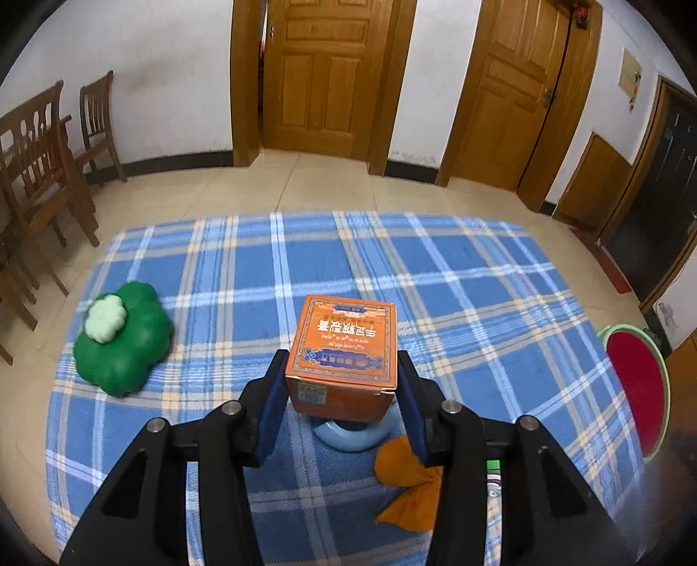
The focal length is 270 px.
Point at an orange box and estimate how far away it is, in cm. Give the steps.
Position in the image: (342, 362)
Opposite edges: (290, 353), (396, 365)
Apparent size = sqrt((396 - 290)^2 + (365 - 353)^2) = 107 px
Physical size: about 4.4 cm
Depth = focal length * physical size / apparent size = 270 * 4.4 / 107 = 11.1 cm
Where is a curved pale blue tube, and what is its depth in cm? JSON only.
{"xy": [347, 441], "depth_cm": 12.8}
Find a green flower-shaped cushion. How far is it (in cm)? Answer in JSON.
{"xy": [131, 342], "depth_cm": 13.4}
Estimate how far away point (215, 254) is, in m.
0.23
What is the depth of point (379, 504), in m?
0.11
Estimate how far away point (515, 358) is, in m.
0.19
